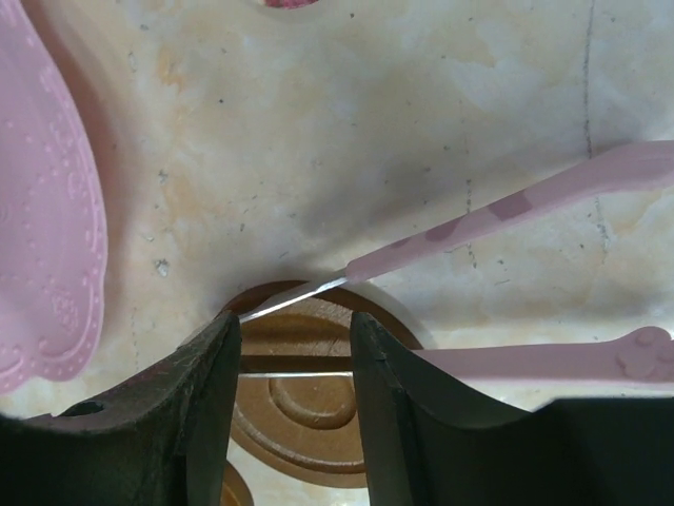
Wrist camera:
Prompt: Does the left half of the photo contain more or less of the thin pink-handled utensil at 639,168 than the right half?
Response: less

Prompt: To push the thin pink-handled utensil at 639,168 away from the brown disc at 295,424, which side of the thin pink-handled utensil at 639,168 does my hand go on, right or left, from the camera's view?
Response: left

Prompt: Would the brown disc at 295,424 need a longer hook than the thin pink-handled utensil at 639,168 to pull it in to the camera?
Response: yes

